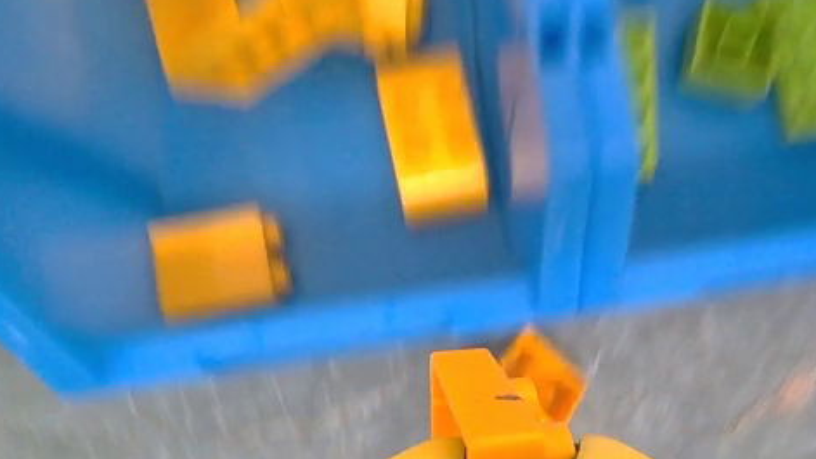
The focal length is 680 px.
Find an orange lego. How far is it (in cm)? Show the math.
Position in the image: (217, 260)
Opposite edges: (155, 272), (282, 252)
Size in the image = sqrt((282 - 155)**2 + (272 - 252)**2) = 129 px
Physical size ~ 4.3 cm
Depth = focal length * physical size / size in the image = 680 * 4.3 / 129 = 22.7 cm
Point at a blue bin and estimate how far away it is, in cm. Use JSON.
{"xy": [84, 151], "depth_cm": 20.0}
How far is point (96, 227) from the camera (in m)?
0.201
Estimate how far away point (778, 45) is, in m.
0.270
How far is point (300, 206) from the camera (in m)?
0.259
